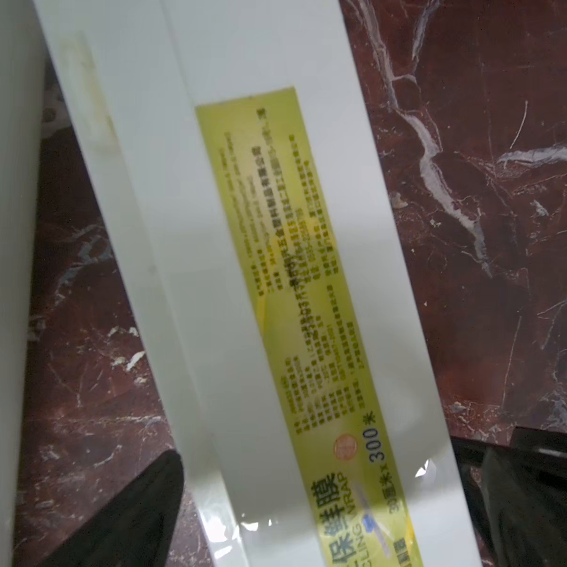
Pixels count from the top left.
Query: For the yellow-labelled dispenser at pixel (270,244), what's the left/right correction for the gripper?
Result: Left 1.8 centimetres
Query: how much further forward from the gripper tips to the yellow-labelled dispenser at pixel (270,244)
Result: About 2.6 centimetres
Query: Is it an upward or downward move in the gripper's image to point at the yellow-labelled dispenser at pixel (270,244)?
Result: Up
